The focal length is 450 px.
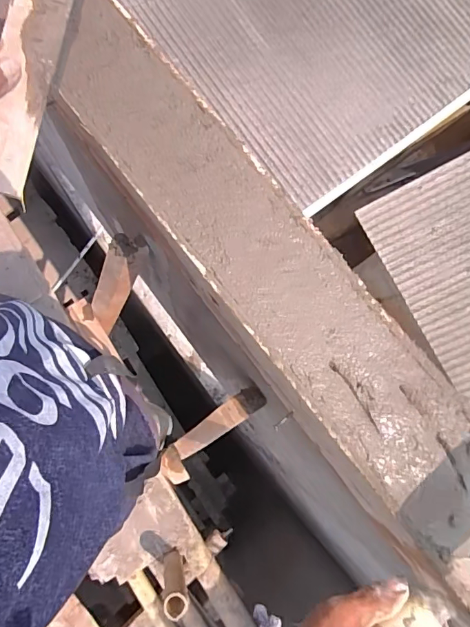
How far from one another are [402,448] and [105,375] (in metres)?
0.323

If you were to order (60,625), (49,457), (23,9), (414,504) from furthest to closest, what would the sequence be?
(60,625) → (414,504) → (23,9) → (49,457)

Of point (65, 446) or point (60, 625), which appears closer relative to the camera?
point (65, 446)

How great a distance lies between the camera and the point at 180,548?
1.736m

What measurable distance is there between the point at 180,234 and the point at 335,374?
21.1 cm

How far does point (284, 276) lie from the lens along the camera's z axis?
47.6 centimetres

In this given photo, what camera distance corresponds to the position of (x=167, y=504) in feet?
5.774

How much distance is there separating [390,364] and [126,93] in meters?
0.408

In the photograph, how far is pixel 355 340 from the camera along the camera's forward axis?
1.552 ft

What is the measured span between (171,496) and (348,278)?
1531 millimetres

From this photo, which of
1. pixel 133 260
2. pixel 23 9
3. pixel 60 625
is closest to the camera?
pixel 23 9

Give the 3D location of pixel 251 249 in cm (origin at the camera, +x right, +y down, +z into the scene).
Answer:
(1.5, -7.0, 47.8)

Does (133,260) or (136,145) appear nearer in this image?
(136,145)

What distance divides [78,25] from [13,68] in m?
0.188

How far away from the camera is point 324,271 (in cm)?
48.1

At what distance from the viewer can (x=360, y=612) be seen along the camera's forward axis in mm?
353

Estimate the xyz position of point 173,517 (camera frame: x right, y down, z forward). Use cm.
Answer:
(-24.3, 76.8, 174.6)

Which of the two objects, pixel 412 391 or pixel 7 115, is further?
pixel 412 391

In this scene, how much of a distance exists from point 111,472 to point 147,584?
1.568 meters

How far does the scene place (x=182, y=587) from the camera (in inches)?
65.96

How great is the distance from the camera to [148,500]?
1.758 m

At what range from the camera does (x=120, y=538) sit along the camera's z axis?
1754 millimetres

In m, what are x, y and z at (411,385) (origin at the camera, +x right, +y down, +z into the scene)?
(0.169, 0.068, 0.470)
